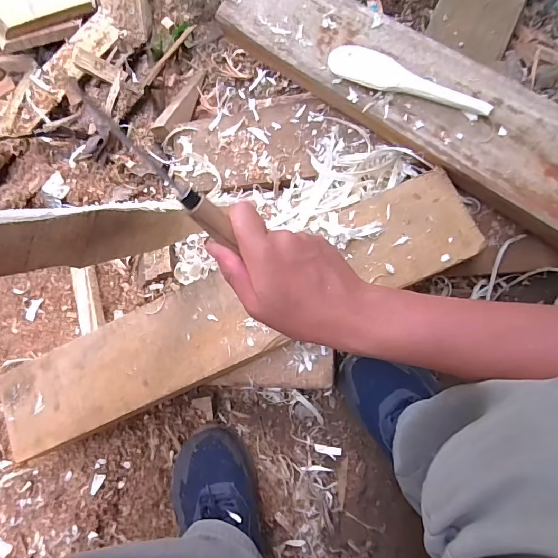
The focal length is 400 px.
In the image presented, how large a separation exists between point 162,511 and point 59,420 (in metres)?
0.19

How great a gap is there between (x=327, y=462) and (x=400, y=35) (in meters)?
0.56

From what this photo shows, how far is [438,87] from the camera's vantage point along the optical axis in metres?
0.47

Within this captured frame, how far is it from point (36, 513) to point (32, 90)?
677mm

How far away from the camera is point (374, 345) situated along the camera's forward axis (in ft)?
0.96

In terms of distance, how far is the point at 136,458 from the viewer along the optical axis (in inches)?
22.59

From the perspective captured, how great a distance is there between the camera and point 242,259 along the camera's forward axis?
306mm

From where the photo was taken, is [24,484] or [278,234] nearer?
[278,234]

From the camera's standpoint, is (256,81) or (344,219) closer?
(344,219)

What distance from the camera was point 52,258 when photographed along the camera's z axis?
32.1cm

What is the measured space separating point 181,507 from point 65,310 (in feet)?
1.15

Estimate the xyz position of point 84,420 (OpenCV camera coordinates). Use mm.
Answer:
(-249, 180, 513)

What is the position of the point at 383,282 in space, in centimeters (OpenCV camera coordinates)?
(12.3, 0.5, 47.0)

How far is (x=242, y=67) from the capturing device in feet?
2.43

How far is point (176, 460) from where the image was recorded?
570 millimetres

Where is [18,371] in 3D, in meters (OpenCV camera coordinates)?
(-0.351, 0.125, 0.542)

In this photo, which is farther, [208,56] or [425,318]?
[208,56]

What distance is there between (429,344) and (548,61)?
21.97 inches

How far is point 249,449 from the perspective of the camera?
581 millimetres

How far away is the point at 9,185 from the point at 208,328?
458 mm

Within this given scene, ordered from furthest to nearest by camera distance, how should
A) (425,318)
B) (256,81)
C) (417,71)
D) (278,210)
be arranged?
(256,81), (278,210), (417,71), (425,318)

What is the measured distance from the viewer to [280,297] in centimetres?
29.7

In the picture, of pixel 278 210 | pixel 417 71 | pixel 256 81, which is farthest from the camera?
pixel 256 81
